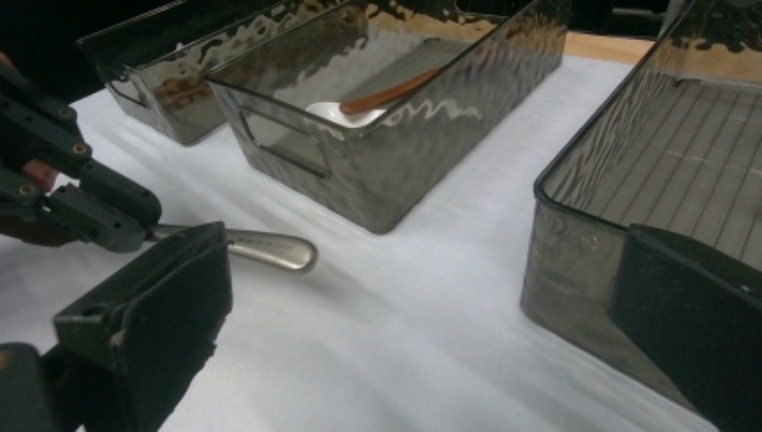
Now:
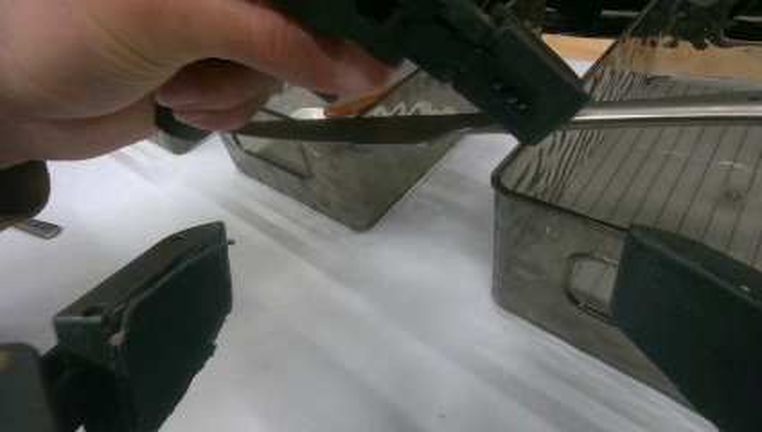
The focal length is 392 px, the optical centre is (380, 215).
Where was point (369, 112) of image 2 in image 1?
[395, 110]
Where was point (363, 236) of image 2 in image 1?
[383, 239]
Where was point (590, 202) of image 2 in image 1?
[621, 210]
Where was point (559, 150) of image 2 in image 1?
[596, 155]
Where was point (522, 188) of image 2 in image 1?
[560, 196]
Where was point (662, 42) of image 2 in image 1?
[694, 44]
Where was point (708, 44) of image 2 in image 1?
[745, 47]
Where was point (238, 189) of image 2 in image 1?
[249, 185]
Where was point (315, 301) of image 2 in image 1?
[332, 306]
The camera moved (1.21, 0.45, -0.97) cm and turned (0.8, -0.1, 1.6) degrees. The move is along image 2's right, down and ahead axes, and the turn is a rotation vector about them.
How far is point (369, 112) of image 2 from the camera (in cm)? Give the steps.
Match in image 1: (395, 110)
Lens distortion: small
Without the rotation = (395, 110) rotated by (-0.8, 0.1, -1.6) degrees = (393, 115)
Shift in x = 393 - 369 = 24 px
Pixels from centre = 393 - 380 = 13 px
Depth = (focal length * move right - pixels from centre * move ahead) / shift = (392 * 1.21 - 13 * (-0.97)) / 24 = (474.32 - (-12.61)) / 24 = 486.93 / 24 = 20.3 cm
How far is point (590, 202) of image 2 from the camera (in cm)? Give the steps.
Match in image 1: (621, 210)
Lens distortion: small
Without the rotation = (621, 210) rotated by (-0.8, 0.1, -1.6) degrees = (622, 209)
Shift in x = 622 - 590 = 32 px
Pixels from centre = 622 - 380 = 242 px
Depth = (focal length * move right - pixels from centre * move ahead) / shift = (392 * 1.21 - 242 * (-0.97)) / 32 = (474.32 - (-234.74)) / 32 = 709.06 / 32 = 22.2 cm
